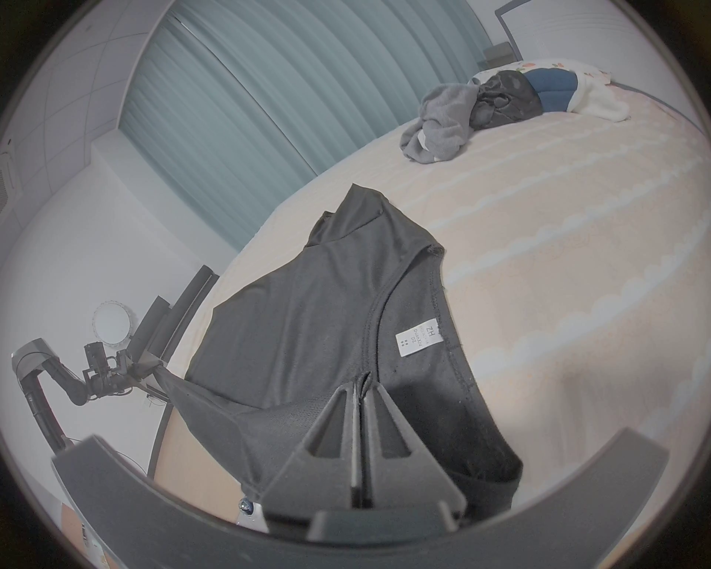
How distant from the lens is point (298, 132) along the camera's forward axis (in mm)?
1261

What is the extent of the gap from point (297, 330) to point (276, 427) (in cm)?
10.5

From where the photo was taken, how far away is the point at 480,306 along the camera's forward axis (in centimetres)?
11.9

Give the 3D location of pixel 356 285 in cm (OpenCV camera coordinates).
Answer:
(0.2, 0.0, 20.4)

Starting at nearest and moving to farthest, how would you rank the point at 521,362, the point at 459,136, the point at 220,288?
the point at 521,362 < the point at 459,136 < the point at 220,288

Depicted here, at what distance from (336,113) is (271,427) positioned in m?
1.723

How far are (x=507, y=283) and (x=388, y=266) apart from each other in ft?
0.359

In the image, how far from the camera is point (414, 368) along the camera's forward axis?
0.118 m

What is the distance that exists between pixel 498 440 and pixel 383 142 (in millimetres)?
1000

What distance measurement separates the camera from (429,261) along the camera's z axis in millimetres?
166

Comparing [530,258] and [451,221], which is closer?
[530,258]

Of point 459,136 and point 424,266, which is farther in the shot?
point 459,136

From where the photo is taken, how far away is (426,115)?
0.982 feet

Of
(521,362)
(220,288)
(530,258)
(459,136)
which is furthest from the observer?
(220,288)

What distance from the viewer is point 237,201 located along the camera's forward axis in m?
1.816

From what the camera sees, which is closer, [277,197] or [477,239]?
[477,239]

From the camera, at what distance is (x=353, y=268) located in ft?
0.742

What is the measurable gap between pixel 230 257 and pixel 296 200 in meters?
1.897

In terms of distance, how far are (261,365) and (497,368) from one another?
0.239 m

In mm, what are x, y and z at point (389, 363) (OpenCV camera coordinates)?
(24, 56, 131)

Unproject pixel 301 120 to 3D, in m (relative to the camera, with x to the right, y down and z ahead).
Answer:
(-0.423, -1.289, 1.186)

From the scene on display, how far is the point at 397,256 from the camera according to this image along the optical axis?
7.59 inches

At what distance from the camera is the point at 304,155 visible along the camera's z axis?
1.405 m
